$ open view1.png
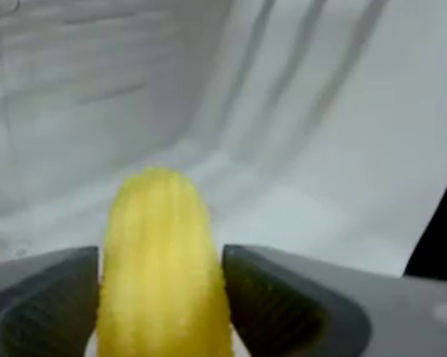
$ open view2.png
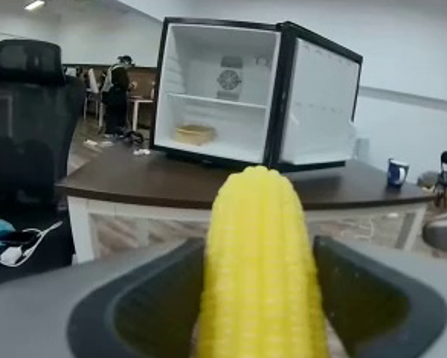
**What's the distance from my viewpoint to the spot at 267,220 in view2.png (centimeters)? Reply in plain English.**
It's roughly 11.3 cm from the lens.

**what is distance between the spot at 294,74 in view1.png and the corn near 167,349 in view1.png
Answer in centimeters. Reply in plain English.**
It comes to 15.5 cm.

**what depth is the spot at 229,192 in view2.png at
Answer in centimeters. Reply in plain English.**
The camera is 12.7 cm from the spot at 229,192 in view2.png.

